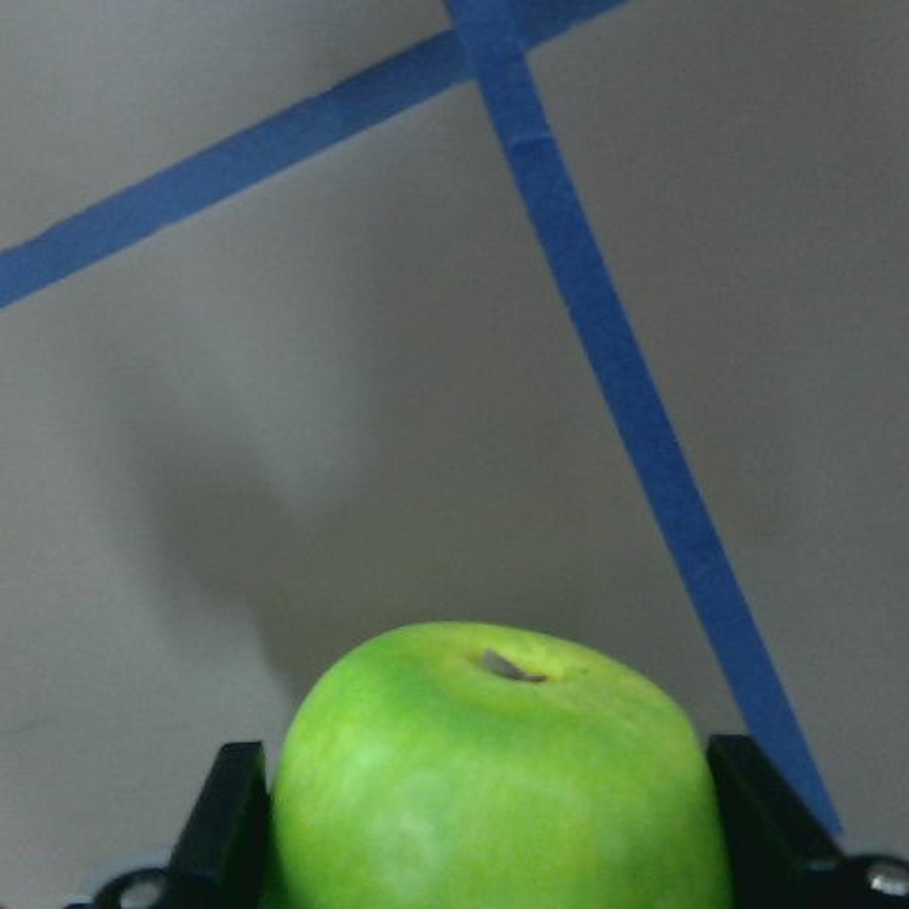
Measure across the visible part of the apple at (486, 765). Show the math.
Physical size: about 6.8 cm
Endpoints: (279, 765), (705, 765)
Size in the image = 705 - 279 = 426 px
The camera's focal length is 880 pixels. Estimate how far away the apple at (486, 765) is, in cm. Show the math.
Depth = focal length * physical size / size in the image = 880 * 6.8 / 426 = 14.0 cm
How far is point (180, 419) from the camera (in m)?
0.179
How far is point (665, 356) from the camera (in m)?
0.175
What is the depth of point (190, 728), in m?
0.189
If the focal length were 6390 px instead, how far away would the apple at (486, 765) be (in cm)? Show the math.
Depth = focal length * physical size / size in the image = 6390 * 6.8 / 426 = 102.0 cm
